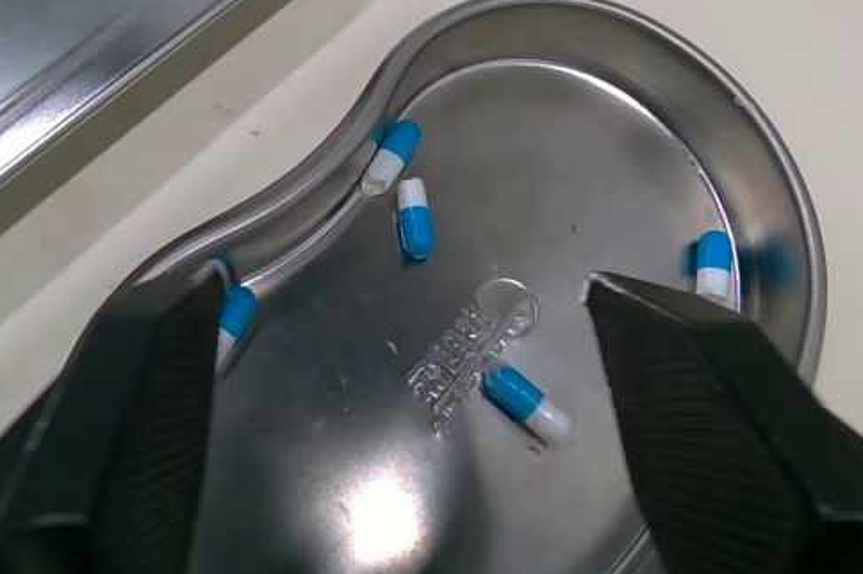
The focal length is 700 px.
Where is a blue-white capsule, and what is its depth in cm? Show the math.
Location: (238, 312)
Endpoints: (224, 362), (246, 287)
Size in pixels = √((246 - 224)² + (362 - 287)²) = 78 px
Real size ≈ 1.7 cm
Depth = focal length × real size / size in pixels = 700 × 1.7 / 78 = 15.3 cm
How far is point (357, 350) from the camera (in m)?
0.155
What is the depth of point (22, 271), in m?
0.155
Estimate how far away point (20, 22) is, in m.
0.183
